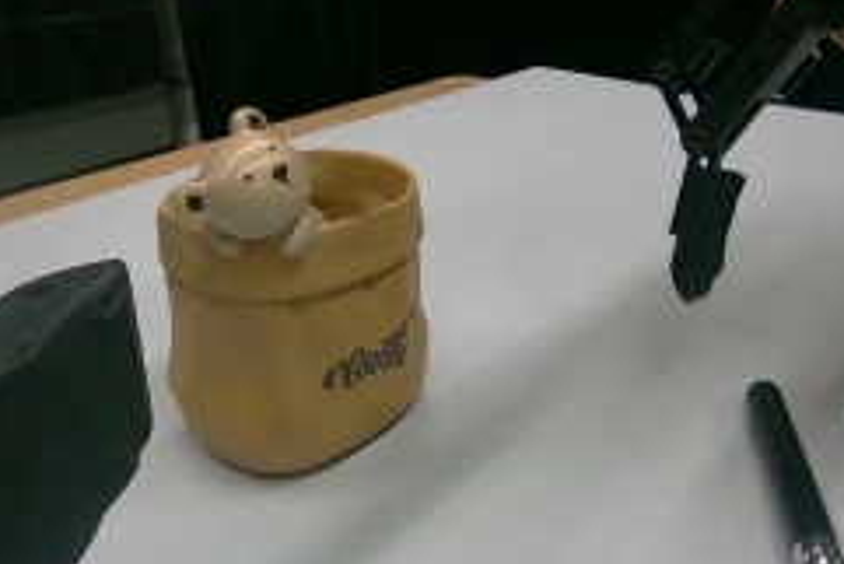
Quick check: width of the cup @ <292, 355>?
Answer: I'd put it at 73 mm.
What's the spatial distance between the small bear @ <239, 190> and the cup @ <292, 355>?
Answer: They're about 51 mm apart.
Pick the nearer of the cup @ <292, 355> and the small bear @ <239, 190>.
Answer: That's the small bear.
